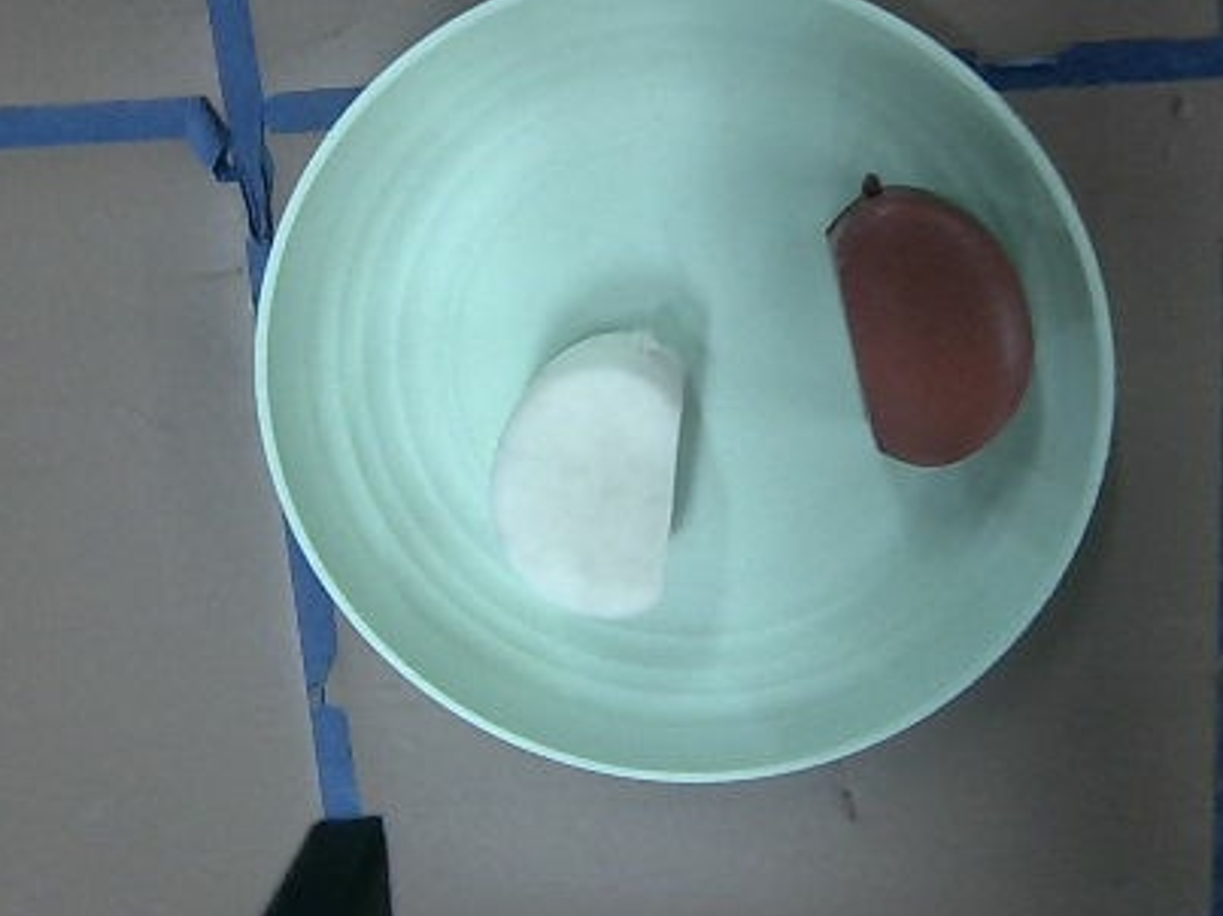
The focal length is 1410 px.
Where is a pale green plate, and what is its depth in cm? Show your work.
Position in the image: (626, 144)
Endpoints: (259, 370), (1112, 370)
Size in the image = 1112 - 259 = 853 px
Physical size ≈ 19.8 cm
Distance = focal length * physical size / size in the image = 1410 * 19.8 / 853 = 32.7 cm
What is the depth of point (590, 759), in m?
0.348
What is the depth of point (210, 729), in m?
0.384
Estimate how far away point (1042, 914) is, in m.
0.388
